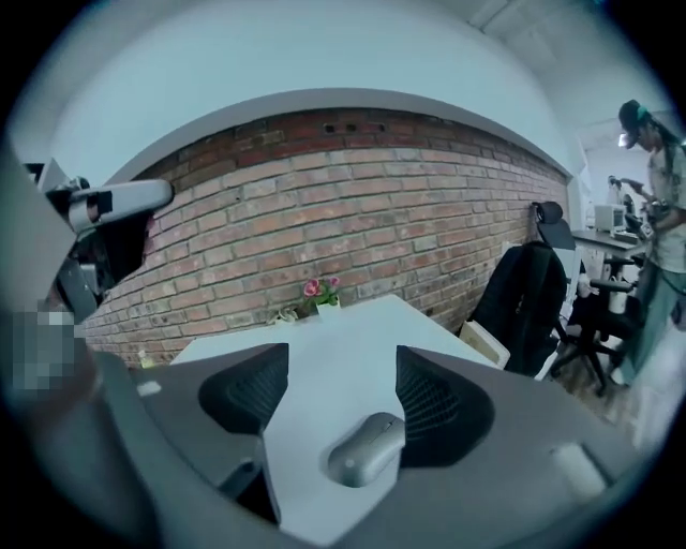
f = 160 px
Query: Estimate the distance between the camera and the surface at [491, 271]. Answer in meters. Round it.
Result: 0.69 m
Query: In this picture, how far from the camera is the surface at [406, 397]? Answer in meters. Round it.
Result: 0.07 m
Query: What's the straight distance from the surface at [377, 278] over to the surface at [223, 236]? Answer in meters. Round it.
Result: 0.54 m
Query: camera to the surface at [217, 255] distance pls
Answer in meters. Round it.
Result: 0.45 m
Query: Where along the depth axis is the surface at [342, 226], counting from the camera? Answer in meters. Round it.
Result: 0.51 m
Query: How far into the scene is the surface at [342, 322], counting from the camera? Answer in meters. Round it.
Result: 0.47 m
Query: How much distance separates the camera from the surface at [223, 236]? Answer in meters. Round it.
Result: 0.45 m
